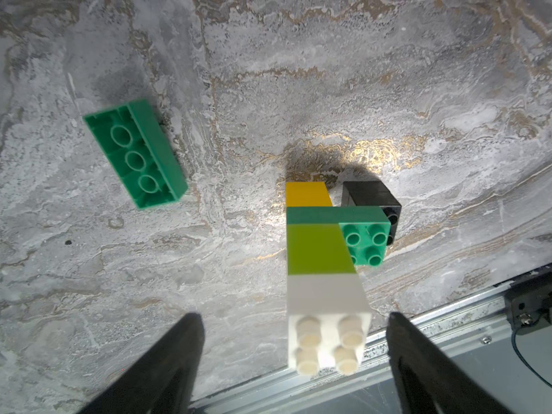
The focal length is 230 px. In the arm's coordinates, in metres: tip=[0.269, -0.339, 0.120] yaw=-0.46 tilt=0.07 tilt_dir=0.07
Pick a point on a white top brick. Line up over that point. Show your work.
White top brick: at (327, 340)
Going straight down, the gripper lands at: (295, 327)
Offset right in the picture ~ 0.012 m
Offset up in the picture ~ 0.001 m
Picture right, in the arm's axes = (cos(yaw), sin(yaw)) = (cos(-0.46), sin(-0.46)) = (0.896, -0.444)
Picture up, in the arm's axes = (-sin(yaw), cos(yaw)) = (0.444, 0.896)
Move = offset right * picture right + offset up * picture up = 0.012 * (0.896, -0.444) + 0.001 * (0.444, 0.896) = (0.011, -0.004) m
New position = tip + move = (0.269, -0.339) + (0.011, -0.004) = (0.280, -0.343) m
Length of the move = sqrt(0.011**2 + (-0.004)**2) = 0.012 m
Lined up before moving (within 0.02 m)? 0.012 < 0.02, so yes
